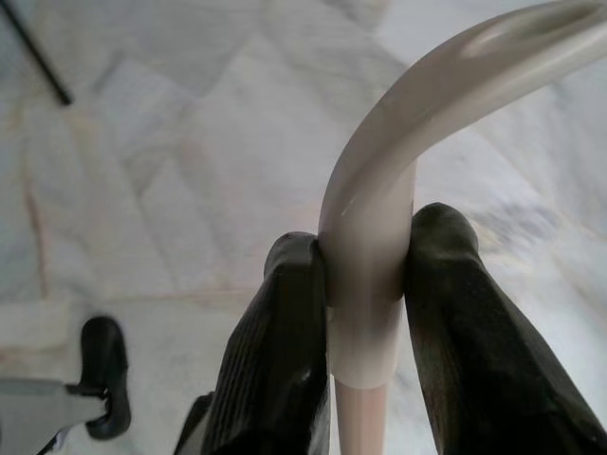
distance camera point (x=404, y=82)
Use m. Just the number.
0.06
distance camera point (x=454, y=182)
Use m. Just the number.
0.66
distance camera point (x=556, y=322)
Use m. Just the number.
0.63
